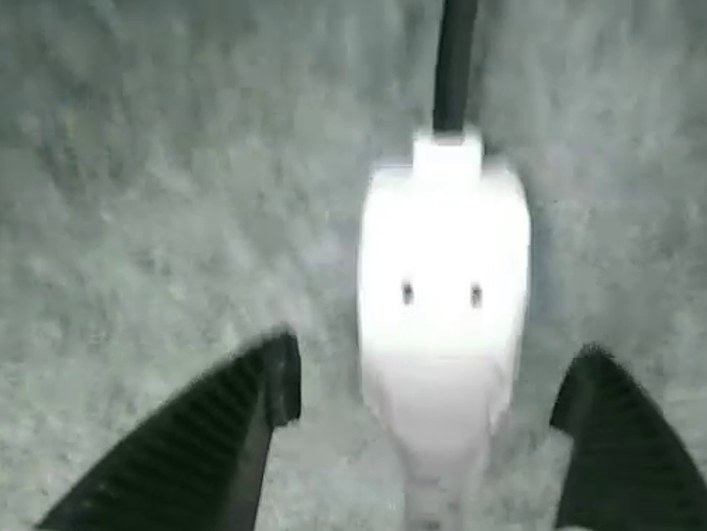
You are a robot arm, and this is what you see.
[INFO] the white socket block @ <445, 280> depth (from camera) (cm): 10.1
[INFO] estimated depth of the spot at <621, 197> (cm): 11.8
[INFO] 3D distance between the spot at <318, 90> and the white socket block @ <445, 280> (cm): 4.3
